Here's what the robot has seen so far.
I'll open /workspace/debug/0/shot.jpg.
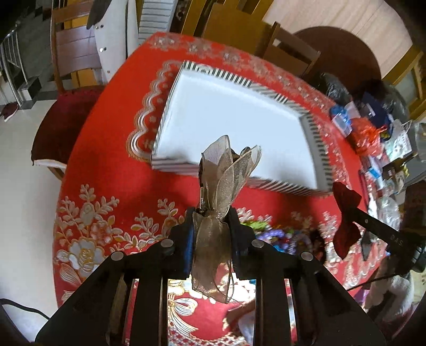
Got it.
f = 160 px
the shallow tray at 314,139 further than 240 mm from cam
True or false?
True
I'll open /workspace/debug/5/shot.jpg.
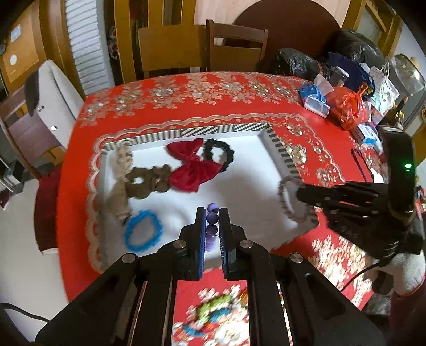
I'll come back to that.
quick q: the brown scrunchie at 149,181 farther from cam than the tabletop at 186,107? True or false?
False
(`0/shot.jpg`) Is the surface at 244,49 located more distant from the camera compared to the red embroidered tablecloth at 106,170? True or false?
True
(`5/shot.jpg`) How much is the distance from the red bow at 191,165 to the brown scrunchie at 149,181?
About 72 mm
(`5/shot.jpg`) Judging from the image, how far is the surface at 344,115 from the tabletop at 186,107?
About 527 mm
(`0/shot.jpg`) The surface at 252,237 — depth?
About 82 mm
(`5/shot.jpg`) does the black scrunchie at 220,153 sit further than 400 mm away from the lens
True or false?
False
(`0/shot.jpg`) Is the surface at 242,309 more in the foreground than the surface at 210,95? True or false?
True
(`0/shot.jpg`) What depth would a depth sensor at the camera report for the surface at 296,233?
About 212 mm
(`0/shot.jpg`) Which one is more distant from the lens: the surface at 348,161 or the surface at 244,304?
The surface at 348,161
